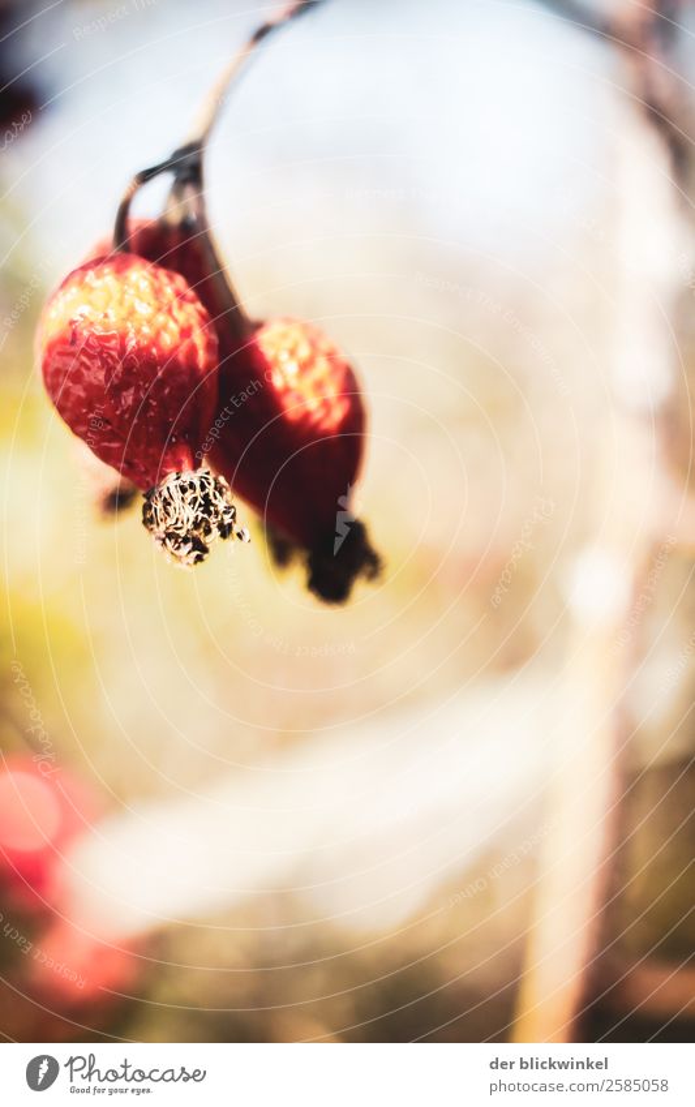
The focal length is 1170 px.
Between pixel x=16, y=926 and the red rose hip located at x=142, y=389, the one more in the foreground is the red rose hip located at x=142, y=389.
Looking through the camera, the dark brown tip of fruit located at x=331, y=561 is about 9.0 cm away.
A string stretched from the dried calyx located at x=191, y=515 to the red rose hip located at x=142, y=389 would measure 1.1 cm.
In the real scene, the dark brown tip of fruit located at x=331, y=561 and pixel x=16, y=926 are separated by 4.0 cm, point to point.
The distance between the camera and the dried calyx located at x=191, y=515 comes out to 8.2 cm.
